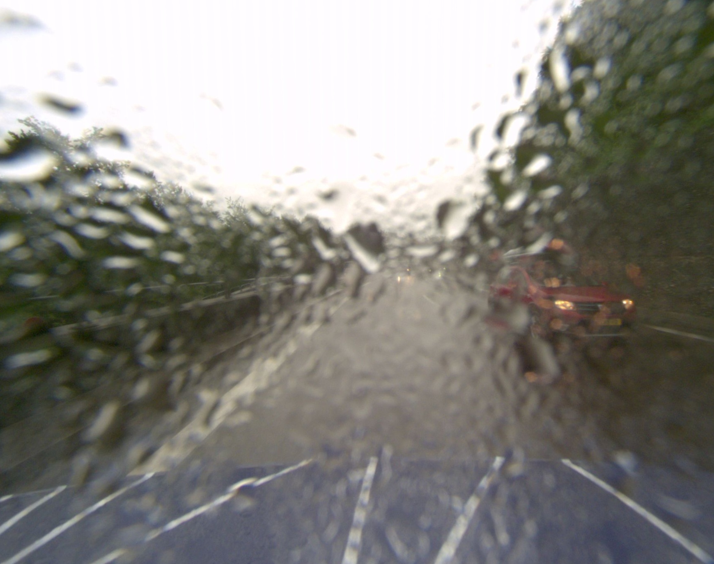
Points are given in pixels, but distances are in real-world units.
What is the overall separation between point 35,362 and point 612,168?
17.6 metres

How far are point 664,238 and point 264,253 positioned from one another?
128ft

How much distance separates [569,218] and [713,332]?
9.74 metres

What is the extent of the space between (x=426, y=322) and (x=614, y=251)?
7.54m

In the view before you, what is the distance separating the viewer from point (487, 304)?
32.2ft

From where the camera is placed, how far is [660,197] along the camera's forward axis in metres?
10.9

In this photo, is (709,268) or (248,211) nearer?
(709,268)

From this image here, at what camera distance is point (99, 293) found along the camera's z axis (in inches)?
1115

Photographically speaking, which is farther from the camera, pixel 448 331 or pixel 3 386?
pixel 448 331

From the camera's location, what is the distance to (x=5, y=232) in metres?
25.1

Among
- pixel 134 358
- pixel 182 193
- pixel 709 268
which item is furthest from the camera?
pixel 182 193

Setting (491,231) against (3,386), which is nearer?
(3,386)

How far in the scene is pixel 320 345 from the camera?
8.16m

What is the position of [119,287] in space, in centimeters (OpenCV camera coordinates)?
(-1741, 35, 2850)

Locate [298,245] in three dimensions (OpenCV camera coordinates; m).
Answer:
(-9.16, -5.89, 59.84)

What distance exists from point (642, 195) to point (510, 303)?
292 inches

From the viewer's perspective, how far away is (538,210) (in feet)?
68.3

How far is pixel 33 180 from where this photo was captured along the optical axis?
2630cm

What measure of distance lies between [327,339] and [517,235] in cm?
1898

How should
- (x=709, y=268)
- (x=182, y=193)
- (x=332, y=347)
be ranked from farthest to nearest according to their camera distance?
(x=182, y=193) > (x=709, y=268) > (x=332, y=347)

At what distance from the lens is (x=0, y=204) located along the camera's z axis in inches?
1015

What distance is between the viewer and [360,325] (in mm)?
10704

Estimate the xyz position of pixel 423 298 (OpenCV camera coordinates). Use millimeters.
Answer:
(3094, 766, 17190)
